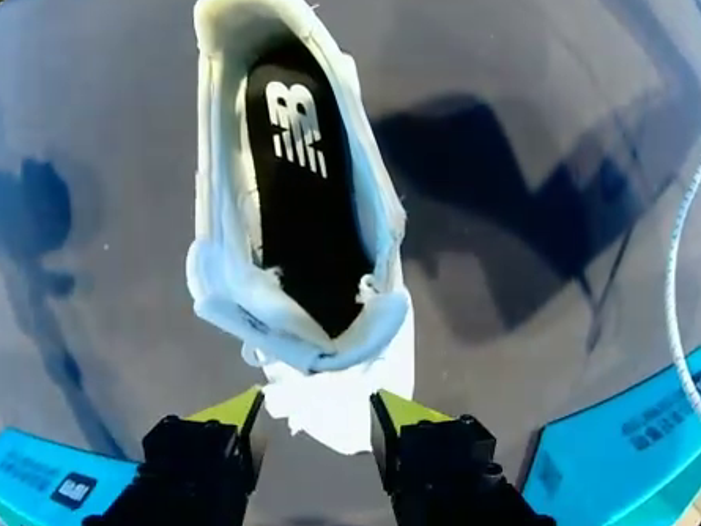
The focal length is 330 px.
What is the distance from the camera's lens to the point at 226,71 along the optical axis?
0.132 metres

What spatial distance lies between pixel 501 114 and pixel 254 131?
177 mm

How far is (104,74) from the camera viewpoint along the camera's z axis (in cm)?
19.2

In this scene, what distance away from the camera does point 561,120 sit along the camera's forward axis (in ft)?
0.707

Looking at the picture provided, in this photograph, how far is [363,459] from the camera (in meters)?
0.273

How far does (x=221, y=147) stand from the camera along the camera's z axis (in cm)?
14.1

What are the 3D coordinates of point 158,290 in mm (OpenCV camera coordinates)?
(-152, 22, 233)

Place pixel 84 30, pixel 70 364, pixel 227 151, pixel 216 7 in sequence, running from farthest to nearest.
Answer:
pixel 70 364 → pixel 84 30 → pixel 227 151 → pixel 216 7

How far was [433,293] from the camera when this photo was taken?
0.790 feet

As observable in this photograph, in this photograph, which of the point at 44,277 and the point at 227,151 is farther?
the point at 44,277

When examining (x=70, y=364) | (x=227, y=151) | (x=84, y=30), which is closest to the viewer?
(x=227, y=151)

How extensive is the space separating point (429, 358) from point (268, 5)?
0.825 ft

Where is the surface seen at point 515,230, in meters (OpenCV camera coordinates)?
(0.127, -0.024, 0.233)

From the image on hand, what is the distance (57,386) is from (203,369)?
0.725 ft

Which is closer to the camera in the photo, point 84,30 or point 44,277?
point 84,30

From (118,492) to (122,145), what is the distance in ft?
1.125

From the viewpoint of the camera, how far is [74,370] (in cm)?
24.8

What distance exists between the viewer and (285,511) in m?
0.290

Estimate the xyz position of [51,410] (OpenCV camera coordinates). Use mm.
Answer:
(-373, 190, 261)

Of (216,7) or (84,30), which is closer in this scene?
(216,7)

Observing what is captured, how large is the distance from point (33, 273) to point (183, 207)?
205 millimetres

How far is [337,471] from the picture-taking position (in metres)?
0.276

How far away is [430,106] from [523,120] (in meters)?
0.077
